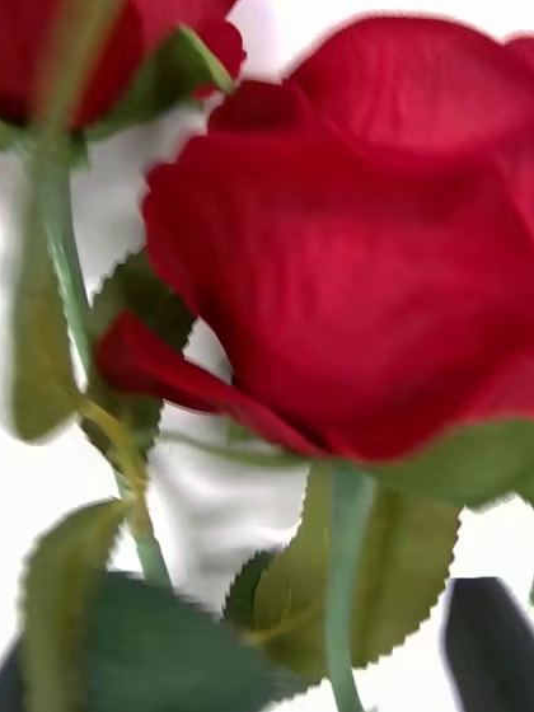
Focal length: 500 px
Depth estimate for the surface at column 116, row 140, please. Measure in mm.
120 millimeters.
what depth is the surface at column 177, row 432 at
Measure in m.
0.131 meters, roughly.
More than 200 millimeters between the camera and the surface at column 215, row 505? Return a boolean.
false
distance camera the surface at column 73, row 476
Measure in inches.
I'd estimate 5.3 inches.
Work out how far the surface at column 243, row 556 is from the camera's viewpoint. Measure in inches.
Depth: 5.4 inches.
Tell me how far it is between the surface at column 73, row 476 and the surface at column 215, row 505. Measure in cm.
Just about 3.9 centimeters.
